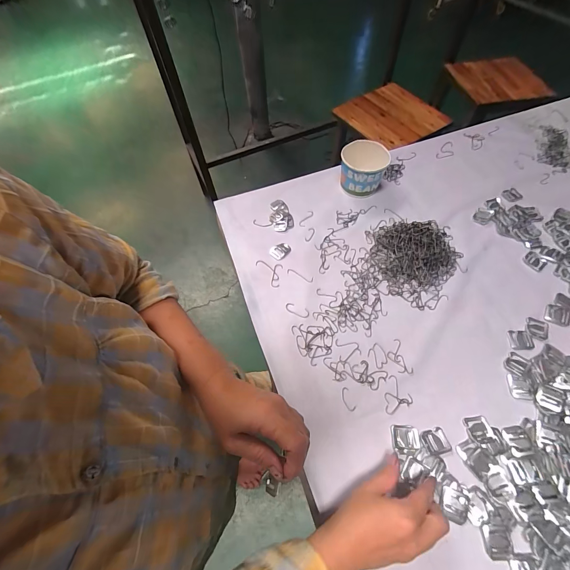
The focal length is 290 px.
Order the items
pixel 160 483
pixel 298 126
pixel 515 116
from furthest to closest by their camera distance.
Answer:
pixel 298 126 > pixel 515 116 > pixel 160 483

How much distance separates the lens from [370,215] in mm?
589

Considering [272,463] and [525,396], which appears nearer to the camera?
[272,463]

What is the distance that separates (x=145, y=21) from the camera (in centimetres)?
90.6

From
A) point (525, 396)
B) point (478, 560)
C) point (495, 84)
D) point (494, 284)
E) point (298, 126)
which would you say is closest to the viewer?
point (478, 560)

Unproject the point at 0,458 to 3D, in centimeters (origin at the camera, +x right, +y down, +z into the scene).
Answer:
(-15.2, 9.3, 15.5)

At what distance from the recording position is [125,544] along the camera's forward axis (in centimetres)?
19.3

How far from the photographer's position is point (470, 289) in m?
0.503

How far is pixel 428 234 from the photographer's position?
0.511 m

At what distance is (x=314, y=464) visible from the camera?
1.237ft

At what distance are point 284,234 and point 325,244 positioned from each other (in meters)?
0.085

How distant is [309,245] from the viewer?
560mm

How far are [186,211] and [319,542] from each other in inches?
84.25

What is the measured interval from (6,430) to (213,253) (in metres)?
1.427

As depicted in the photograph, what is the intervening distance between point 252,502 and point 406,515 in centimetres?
92.0

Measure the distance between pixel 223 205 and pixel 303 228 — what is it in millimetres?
184

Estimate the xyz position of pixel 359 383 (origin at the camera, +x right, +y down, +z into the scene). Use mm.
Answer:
(112, 148, 435)

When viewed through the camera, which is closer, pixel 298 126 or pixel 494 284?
pixel 494 284

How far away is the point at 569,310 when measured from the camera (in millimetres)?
472

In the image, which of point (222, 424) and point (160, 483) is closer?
point (160, 483)

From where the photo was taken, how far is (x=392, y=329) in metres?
0.473

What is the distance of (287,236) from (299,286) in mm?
117

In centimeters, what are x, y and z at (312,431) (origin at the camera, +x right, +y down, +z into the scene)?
(3.9, 20.4, 40.3)
